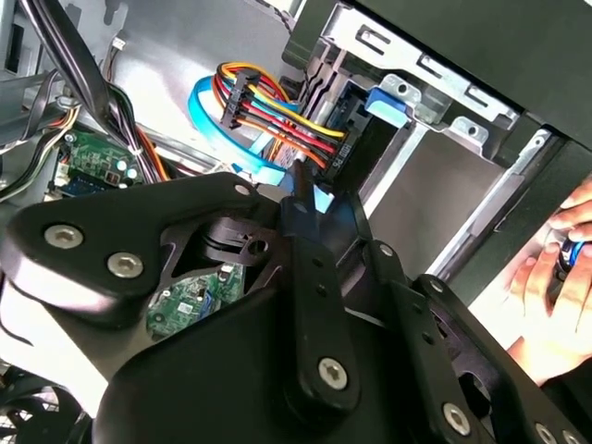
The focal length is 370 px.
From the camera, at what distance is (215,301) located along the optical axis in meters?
0.34

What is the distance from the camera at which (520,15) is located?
119 millimetres

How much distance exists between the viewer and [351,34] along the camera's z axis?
12.4 centimetres

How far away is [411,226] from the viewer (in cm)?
24.2

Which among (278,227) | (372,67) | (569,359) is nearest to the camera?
(278,227)

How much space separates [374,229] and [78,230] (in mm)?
250

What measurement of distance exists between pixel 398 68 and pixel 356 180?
0.163 ft

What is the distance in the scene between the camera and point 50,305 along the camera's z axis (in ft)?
0.21

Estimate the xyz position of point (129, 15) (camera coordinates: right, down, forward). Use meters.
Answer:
(-0.120, -0.149, 0.263)

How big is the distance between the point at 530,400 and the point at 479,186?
118 millimetres

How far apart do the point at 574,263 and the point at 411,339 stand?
350 mm

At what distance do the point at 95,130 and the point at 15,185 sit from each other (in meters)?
0.08

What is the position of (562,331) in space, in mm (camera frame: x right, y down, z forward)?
(266, 111, 359)

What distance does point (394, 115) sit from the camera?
144 millimetres

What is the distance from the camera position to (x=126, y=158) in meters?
0.29

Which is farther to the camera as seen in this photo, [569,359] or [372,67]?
[569,359]

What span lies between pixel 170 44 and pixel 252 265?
231 millimetres

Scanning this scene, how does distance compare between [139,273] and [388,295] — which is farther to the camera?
[388,295]

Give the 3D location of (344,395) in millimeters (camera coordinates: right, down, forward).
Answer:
(8, 30, 62)

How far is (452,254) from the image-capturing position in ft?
0.55

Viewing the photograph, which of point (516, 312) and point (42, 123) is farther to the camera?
point (516, 312)

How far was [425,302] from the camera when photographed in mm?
99

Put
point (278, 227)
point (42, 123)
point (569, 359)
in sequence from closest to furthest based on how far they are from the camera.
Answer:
point (278, 227)
point (42, 123)
point (569, 359)
